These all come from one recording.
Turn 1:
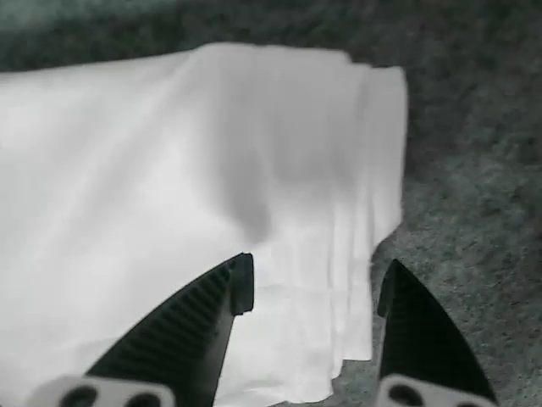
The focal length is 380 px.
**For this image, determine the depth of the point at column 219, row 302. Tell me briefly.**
Approximately 10.8cm.

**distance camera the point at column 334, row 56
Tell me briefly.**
The camera is 11.3cm from the point at column 334, row 56.

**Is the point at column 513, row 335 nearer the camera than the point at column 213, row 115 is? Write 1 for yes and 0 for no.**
0

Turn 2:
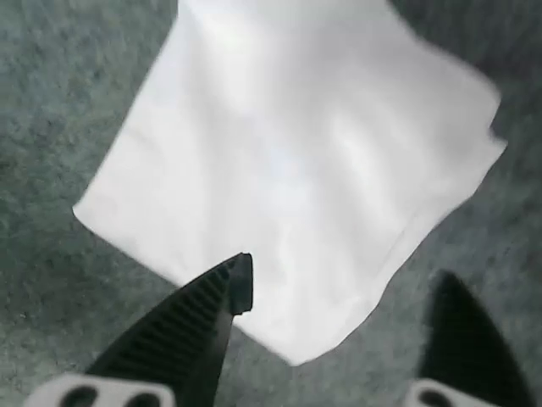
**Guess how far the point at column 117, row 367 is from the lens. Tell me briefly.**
Roughly 8.0cm.

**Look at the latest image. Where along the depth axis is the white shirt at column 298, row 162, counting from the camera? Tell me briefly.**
That's 19.1cm.

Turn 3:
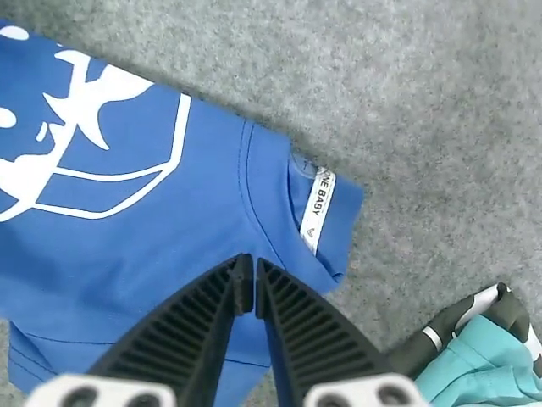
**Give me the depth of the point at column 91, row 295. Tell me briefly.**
Estimated at 20.3cm.

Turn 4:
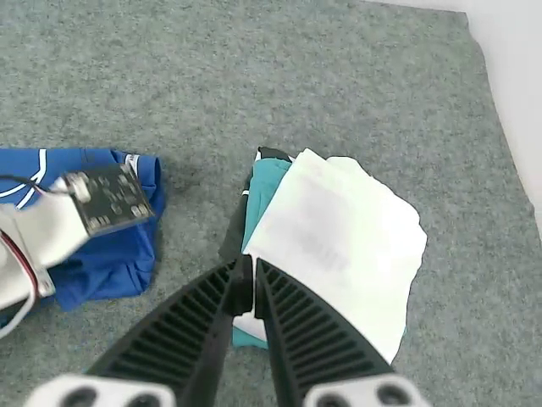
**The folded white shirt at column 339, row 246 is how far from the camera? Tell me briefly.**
It's 32.9cm away.

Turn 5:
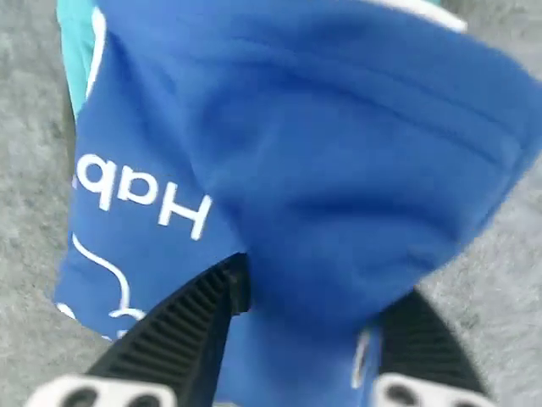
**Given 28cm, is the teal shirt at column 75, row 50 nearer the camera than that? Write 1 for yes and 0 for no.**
1

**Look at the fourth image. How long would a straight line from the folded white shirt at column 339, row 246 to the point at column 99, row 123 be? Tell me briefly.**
It's about 25.3cm.

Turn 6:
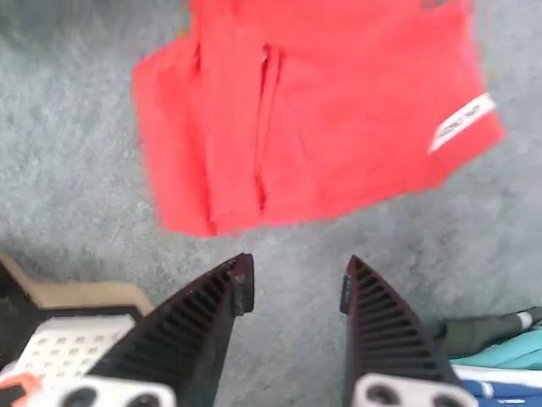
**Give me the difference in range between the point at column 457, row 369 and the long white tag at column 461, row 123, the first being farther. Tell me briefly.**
Approximately 4.3cm.

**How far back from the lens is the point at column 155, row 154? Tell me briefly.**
I'd estimate 23.0cm.

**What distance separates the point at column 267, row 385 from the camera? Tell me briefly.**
Around 28.1cm.

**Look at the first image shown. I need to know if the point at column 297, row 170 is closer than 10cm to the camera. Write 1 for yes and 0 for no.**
0

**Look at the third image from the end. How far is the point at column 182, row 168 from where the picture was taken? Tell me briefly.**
37.0cm or so.

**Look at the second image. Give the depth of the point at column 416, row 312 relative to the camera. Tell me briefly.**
It's 20.9cm away.

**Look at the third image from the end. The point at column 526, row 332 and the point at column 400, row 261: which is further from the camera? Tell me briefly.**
The point at column 526, row 332.

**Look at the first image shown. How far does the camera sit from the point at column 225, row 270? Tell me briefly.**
Around 12.1cm.

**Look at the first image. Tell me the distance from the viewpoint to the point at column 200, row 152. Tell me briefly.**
Roughly 12.3cm from the viewpoint.

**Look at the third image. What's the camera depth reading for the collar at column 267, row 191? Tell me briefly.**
That's 19.4cm.

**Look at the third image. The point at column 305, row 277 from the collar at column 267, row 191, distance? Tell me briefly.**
Roughly 5.2cm in a straight line.

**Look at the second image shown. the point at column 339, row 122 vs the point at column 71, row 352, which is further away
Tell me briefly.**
Farther: the point at column 71, row 352

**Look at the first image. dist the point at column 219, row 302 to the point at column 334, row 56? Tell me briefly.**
Just about 7.9cm.

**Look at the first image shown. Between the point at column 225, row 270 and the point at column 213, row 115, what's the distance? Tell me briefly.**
roughly 4.9cm

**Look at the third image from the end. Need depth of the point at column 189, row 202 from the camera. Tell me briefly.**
I'd say 36.2cm.

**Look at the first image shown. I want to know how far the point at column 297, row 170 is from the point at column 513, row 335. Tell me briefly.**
It comes to 15.0cm.

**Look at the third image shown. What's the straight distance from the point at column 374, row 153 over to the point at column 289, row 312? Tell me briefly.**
About 13.2cm.

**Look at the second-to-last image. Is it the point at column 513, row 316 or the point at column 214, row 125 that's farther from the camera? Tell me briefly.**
The farther one is the point at column 513, row 316.

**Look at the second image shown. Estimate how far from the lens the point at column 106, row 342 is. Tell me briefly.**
The point at column 106, row 342 sits about 24.1cm away.

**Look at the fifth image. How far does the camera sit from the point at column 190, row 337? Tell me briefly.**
Somewhere near 9.4cm.

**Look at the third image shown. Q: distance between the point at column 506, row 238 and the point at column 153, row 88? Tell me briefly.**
Roughly 21.7cm in a straight line.

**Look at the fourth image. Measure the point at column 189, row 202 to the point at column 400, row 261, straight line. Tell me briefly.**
That's roughly 20.0cm.

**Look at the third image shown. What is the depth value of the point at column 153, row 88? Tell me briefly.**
It's about 18.3cm away.

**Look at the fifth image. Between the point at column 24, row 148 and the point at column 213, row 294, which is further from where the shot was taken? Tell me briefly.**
The point at column 24, row 148, I'd say.

